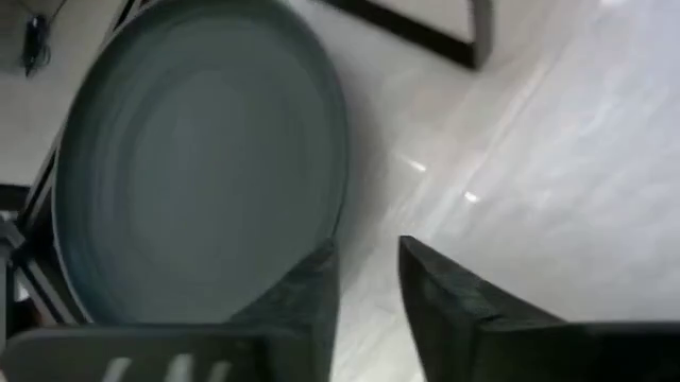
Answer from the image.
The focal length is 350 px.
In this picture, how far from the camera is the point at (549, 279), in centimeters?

~13.7 centimeters.

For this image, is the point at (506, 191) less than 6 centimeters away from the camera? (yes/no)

No.

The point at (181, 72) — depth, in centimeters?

~23.5 centimeters.

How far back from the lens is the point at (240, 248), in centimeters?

~20.4 centimeters.

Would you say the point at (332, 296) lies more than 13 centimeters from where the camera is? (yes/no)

No.

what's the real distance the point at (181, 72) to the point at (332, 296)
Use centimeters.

~21.9 centimeters.

